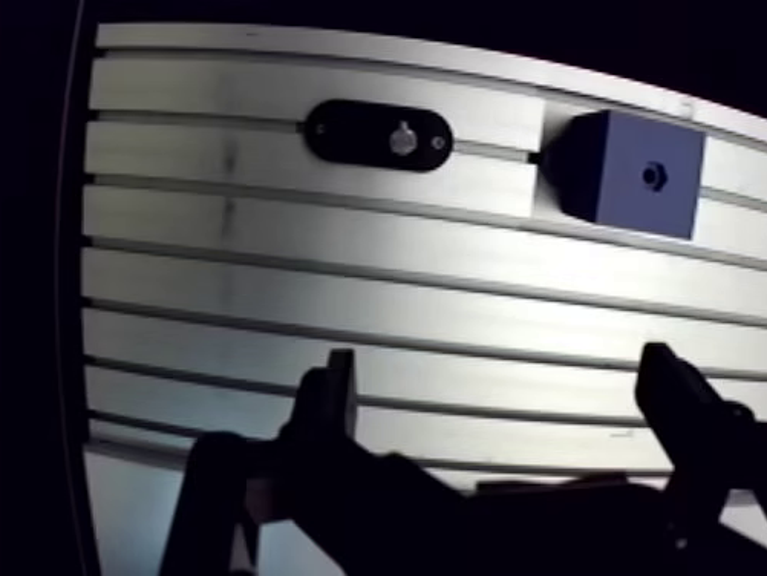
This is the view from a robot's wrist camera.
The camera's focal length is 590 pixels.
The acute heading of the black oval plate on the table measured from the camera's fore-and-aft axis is 82°.
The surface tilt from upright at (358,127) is 85°.
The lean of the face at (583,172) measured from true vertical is 4°.
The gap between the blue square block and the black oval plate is 6.8 centimeters.
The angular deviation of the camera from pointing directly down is 12°.
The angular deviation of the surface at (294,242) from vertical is 90°.
